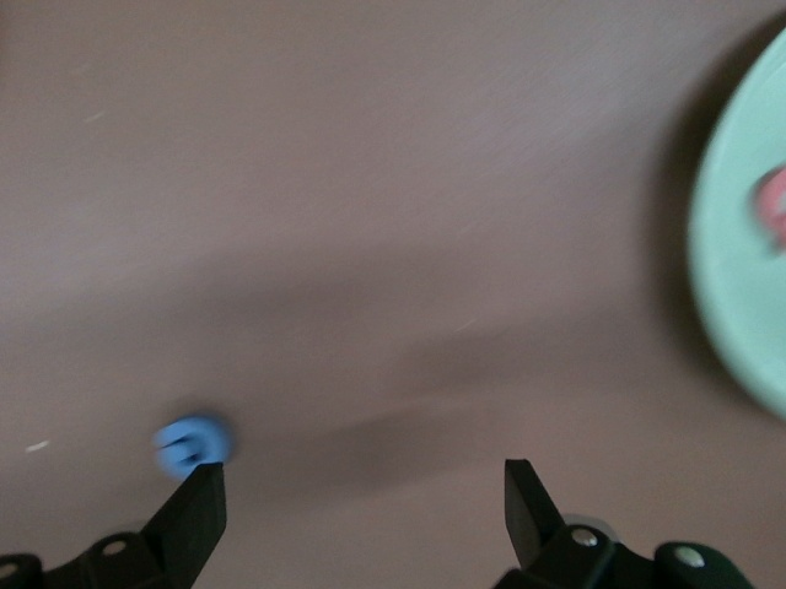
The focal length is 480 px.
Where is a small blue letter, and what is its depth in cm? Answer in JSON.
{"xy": [190, 444], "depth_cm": 23.3}
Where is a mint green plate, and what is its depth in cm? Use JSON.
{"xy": [737, 282], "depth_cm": 20.7}
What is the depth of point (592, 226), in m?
0.21
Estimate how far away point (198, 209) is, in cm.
21.9
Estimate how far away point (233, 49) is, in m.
0.21
